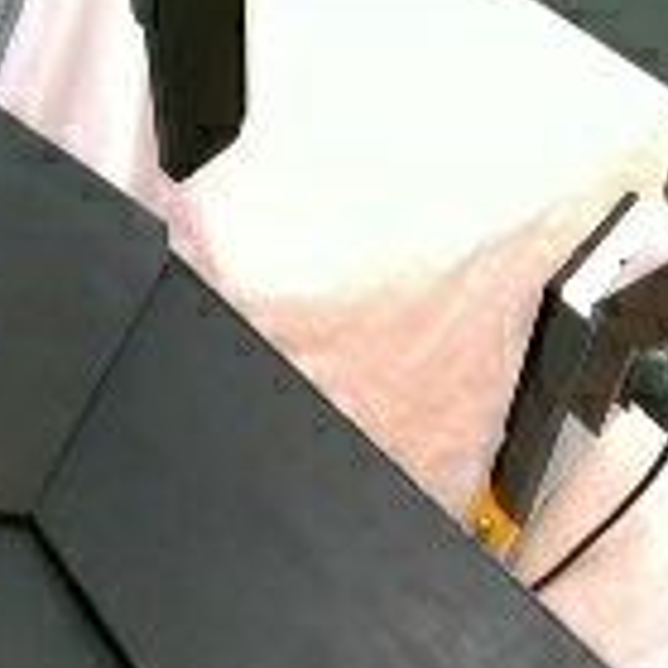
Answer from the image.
what is distance between the surface at [300, 314] and the surface at [242, 401]
Use cm. Just the number. 12.6
How far away does the surface at [257, 261] sit from the point where this was shot, in cm? Just the number. 68.1
Is the surface at [242, 401] farther from the camera than the surface at [324, 2], or is it the other way around? surface at [324, 2]
